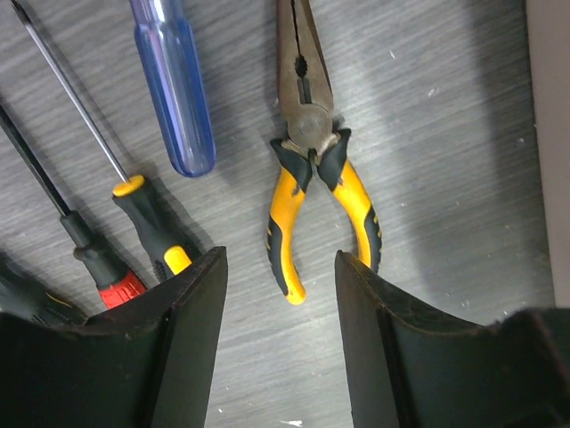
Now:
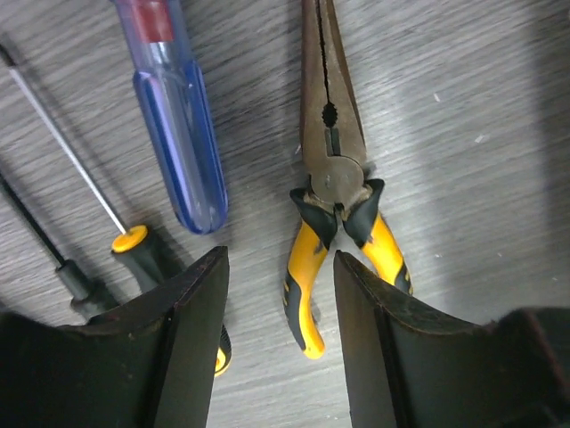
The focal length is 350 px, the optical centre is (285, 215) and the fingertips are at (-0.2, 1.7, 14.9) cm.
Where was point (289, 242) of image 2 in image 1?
[271, 191]
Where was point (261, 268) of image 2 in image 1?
[246, 218]
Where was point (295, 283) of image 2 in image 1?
[276, 227]
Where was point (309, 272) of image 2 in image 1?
[289, 214]
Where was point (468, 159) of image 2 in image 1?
[422, 111]
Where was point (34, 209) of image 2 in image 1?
[42, 162]
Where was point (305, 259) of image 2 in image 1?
[285, 201]
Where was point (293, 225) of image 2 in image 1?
[274, 175]
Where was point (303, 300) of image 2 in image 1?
[284, 242]
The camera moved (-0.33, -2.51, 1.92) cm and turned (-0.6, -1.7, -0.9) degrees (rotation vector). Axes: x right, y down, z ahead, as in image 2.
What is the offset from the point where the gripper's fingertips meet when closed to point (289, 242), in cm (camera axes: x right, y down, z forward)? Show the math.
Match in image 1: (271, 191)
Lens distortion: small
With the camera's turn undone = (271, 191) rotated by (0.6, 1.7, 0.9) degrees = (282, 187)
Parallax in y = 187 − 242 = -55 px
Pixels from centre = 187 − 215 = -28 px
Depth = (focal length × move down − pixels from centre × move ahead) / parallax = (350 × (-2.51) − (-28) × 1.92) / (-55) = (-878.5 − (-53.76)) / (-55) = -824.74 / (-55) = 15.0 cm
Right of the camera = (x − centre x) × depth / focal length = (289 − 285) × 15.0 / 350 = 0.2 cm
Down from the camera = (y − centre y) × depth / focal length = (242 − 215) × 15.0 / 350 = 1.2 cm
From the fingertips = (right, down, depth) − fingertips = (0.2, 1.2, 15.0) − (-0.2, 1.7, 14.9) = (0.4, -0.5, 0.1) cm
Between the fingers? yes
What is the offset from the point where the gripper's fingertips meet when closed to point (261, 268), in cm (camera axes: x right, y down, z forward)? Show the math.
Match in image 1: (246, 218)
Lens distortion: small
With the camera's turn undone = (246, 218) rotated by (0.6, 1.7, 0.9) degrees = (256, 214)
Parallax in y = 214 − 268 = -54 px
Pixels from centre = 214 − 215 = -1 px
Depth = (focal length × move down − pixels from centre × move ahead) / parallax = (350 × (-2.51) − (-1) × 1.92) / (-54) = (-878.5 − (-1.92)) / (-54) = -876.58 / (-54) = 16.2 cm
Right of the camera = (x − centre x) × depth / focal length = (261 − 285) × 16.2 / 350 = -1.1 cm
Down from the camera = (y − centre y) × depth / focal length = (268 − 215) × 16.2 / 350 = 2.5 cm
From the fingertips = (right, down, depth) − fingertips = (-1.1, 2.5, 16.2) − (-0.2, 1.7, 14.9) = (-0.9, 0.8, 1.3) cm
Between the fingers? maybe
